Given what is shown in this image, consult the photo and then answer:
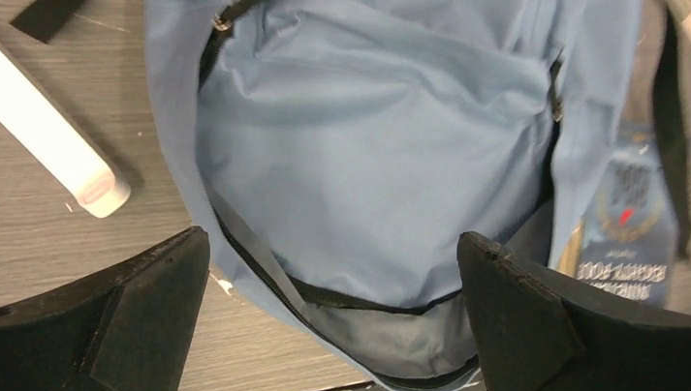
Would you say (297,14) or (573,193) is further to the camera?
(573,193)

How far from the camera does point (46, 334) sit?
6.6 cm

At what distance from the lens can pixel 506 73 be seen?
30.3 cm

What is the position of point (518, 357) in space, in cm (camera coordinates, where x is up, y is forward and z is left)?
(-3.9, 10.1, -4.1)

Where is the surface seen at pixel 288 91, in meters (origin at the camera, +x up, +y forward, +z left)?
(0.070, 0.279, 0.038)

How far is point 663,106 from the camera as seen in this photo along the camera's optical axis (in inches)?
14.92

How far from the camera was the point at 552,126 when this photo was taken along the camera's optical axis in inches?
13.29

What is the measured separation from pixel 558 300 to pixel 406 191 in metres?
0.251

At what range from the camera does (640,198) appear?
400mm

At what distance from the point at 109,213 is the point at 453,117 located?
0.257m

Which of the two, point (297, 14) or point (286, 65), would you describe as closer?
point (297, 14)

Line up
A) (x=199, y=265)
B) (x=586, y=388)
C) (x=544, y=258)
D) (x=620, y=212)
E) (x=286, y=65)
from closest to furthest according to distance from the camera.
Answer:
(x=586, y=388), (x=199, y=265), (x=286, y=65), (x=544, y=258), (x=620, y=212)

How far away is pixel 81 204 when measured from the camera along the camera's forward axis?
26.5 cm

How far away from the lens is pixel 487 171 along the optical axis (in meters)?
0.347

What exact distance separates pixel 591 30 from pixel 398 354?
11.58 inches

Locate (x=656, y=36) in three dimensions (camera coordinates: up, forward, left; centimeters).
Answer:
(15.8, 41.1, -30.8)

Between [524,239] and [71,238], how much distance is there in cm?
33.3

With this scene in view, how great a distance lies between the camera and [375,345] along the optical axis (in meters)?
0.293

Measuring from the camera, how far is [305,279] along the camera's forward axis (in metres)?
0.288

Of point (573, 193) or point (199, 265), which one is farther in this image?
point (573, 193)

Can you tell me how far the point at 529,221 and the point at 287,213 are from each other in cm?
19.0

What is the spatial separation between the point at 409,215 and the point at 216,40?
0.191 meters

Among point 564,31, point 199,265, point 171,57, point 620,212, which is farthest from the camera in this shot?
point 620,212
